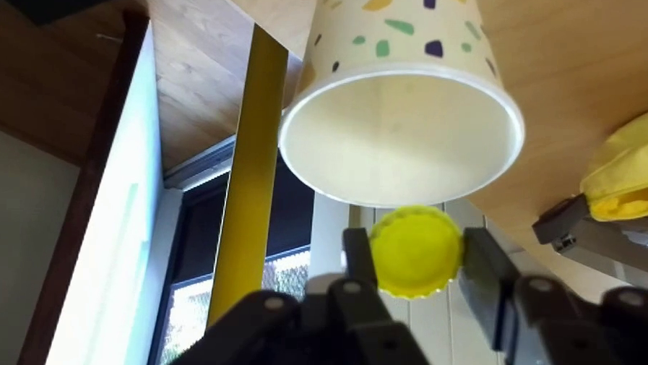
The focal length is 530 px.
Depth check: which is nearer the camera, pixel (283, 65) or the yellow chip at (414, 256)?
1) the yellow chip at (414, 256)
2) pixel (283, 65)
1
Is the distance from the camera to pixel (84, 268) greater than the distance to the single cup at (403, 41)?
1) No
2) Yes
2
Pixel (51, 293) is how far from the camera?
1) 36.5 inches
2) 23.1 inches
1
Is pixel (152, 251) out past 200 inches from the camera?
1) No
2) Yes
1
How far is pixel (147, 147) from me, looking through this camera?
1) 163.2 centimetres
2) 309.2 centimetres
1
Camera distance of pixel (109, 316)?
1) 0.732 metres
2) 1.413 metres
2
